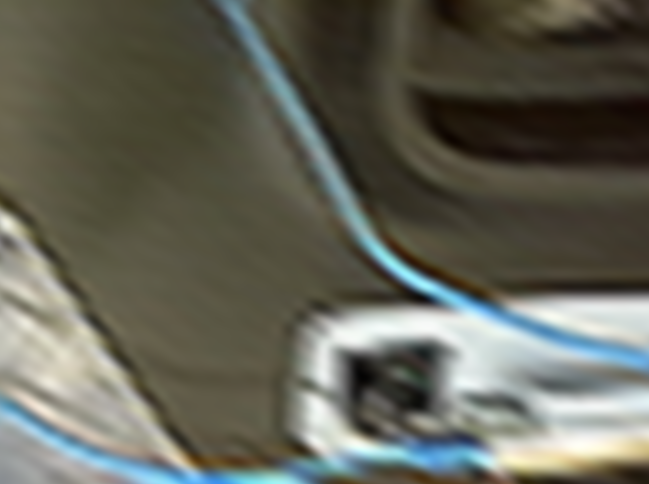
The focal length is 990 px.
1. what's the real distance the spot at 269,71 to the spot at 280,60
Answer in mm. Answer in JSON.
{"answer_mm": 7}
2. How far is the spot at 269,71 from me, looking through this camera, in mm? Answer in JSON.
{"answer_mm": 309}
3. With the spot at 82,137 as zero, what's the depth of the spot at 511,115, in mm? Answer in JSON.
{"answer_mm": 79}
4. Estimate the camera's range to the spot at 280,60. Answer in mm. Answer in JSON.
{"answer_mm": 314}
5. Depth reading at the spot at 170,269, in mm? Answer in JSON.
{"answer_mm": 322}
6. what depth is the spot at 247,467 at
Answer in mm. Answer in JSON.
{"answer_mm": 355}
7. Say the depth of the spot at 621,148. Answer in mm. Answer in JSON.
{"answer_mm": 362}
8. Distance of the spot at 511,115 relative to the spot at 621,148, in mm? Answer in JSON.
{"answer_mm": 40}
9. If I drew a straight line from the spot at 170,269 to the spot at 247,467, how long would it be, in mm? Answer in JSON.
{"answer_mm": 84}
